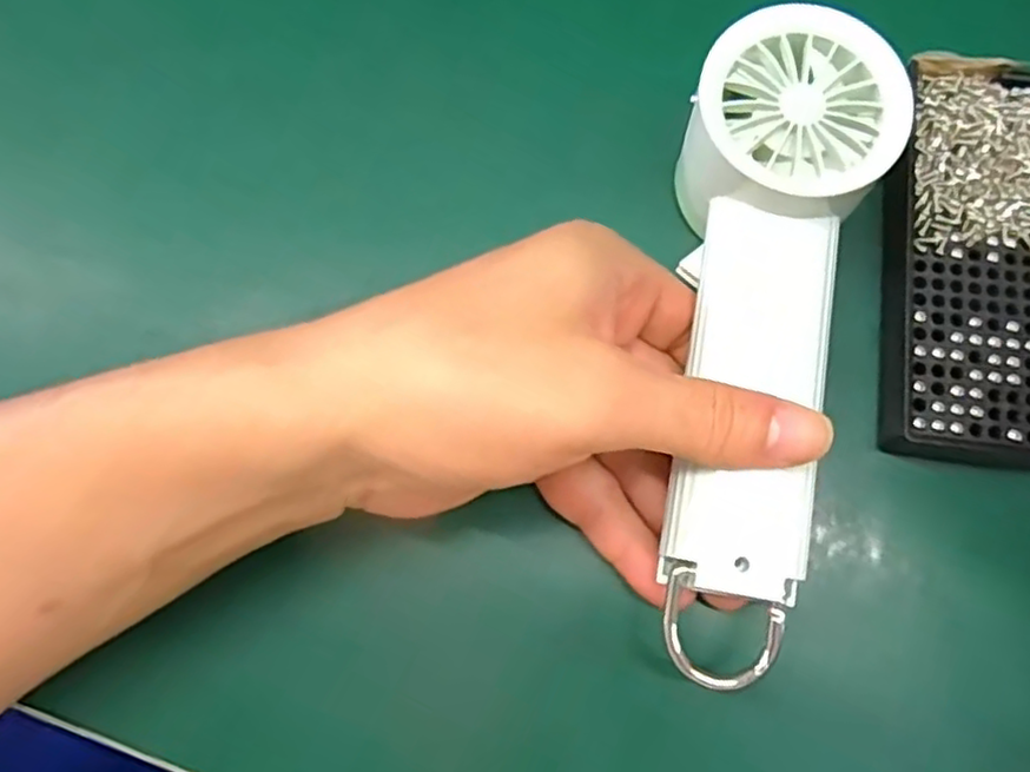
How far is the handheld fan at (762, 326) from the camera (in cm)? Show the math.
Edge pixels: (840, 9), (680, 671)
Physical span ~ 20.4 cm
Span in pixels = sqrt((840 - 680)**2 + (671 - 9)**2) = 681 px
Focal length ~ 760 px
Distance = focal length * physical span / span in pixels = 760 * 20.4 / 681 = 22.8 cm
